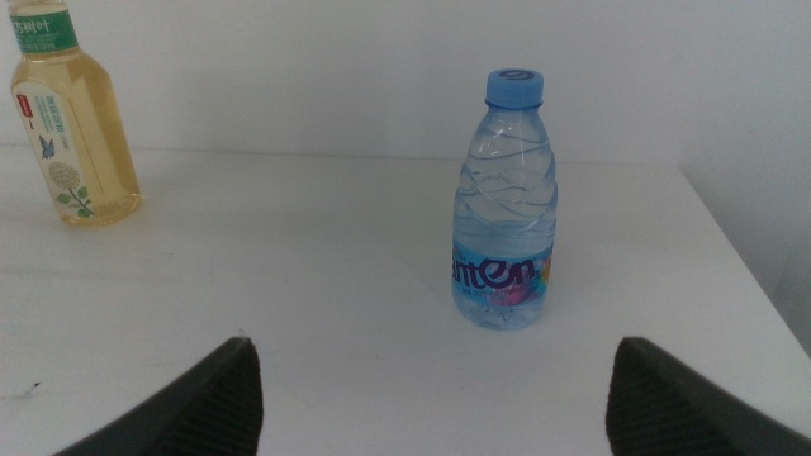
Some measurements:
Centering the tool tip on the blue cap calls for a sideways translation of 52 mm right.
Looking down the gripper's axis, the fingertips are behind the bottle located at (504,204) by 224 mm.
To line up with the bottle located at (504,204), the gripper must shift right.
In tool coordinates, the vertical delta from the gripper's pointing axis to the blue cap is 39 mm up.
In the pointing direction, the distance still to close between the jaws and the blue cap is 220 mm.
